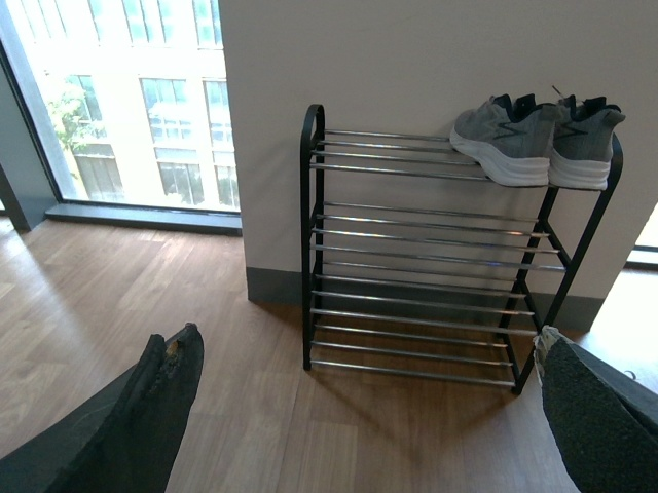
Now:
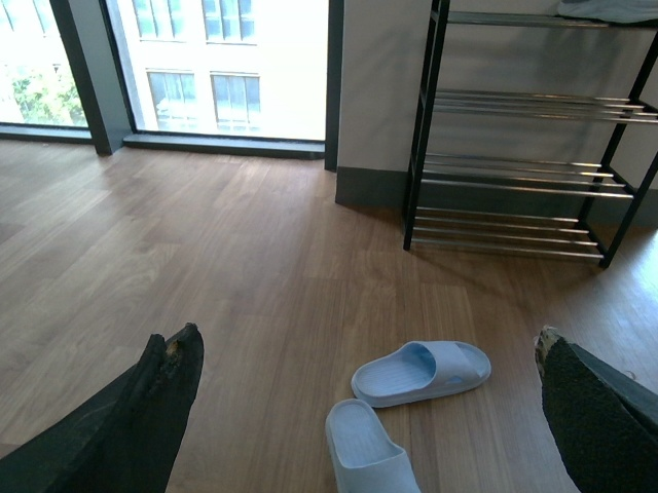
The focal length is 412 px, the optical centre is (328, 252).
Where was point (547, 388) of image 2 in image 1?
on the gripper
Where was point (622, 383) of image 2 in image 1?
on the gripper
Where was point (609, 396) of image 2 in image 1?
on the gripper
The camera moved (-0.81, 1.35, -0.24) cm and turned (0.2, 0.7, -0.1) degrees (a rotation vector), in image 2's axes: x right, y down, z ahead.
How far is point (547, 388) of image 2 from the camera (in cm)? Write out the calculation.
In image 1: it moves with the camera, so can't triangulate
Depth by eye ≈ 9.1 cm
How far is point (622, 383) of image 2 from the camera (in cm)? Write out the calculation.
In image 1: it moves with the camera, so can't triangulate
Depth by eye ≈ 7.6 cm
